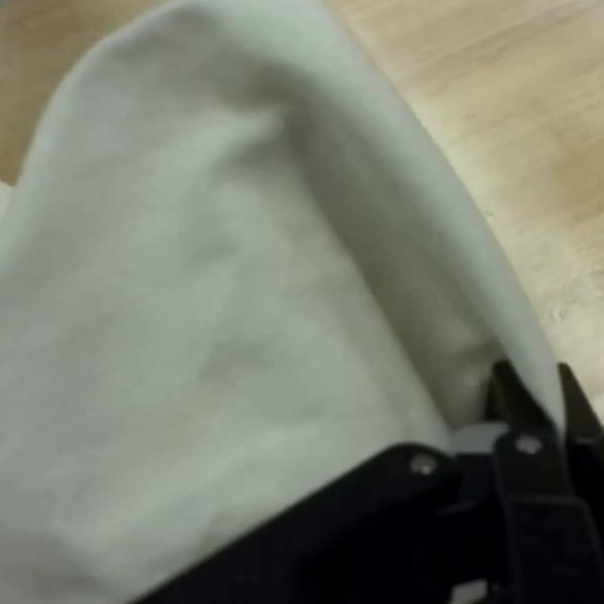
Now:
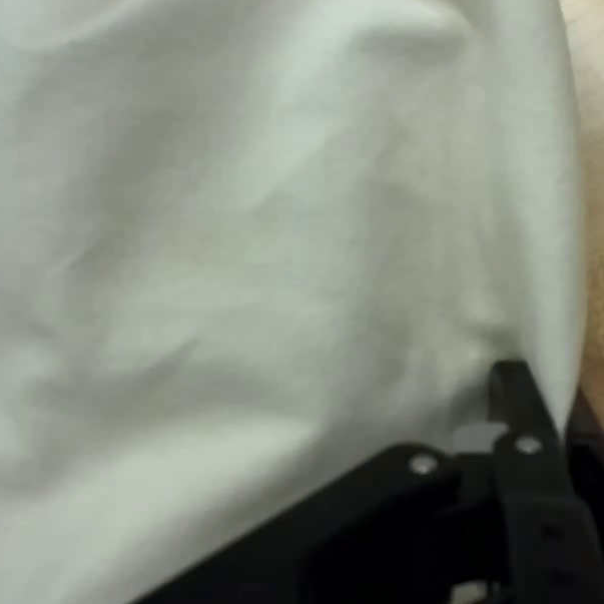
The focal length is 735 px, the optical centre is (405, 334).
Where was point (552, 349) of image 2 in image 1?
moved
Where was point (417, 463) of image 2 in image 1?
on the gripper
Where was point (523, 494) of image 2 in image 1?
on the gripper
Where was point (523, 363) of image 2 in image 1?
moved
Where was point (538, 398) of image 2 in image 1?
on the gripper
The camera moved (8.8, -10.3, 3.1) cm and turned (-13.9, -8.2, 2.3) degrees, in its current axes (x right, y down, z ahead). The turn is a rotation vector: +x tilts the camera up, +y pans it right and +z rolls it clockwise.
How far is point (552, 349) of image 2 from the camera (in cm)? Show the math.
Match in image 1: it moved, so can't triangulate
Estimated depth ≈ 15.3 cm
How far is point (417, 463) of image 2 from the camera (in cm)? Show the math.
Match in image 1: it moves with the camera, so can't triangulate
Estimated depth ≈ 11.8 cm
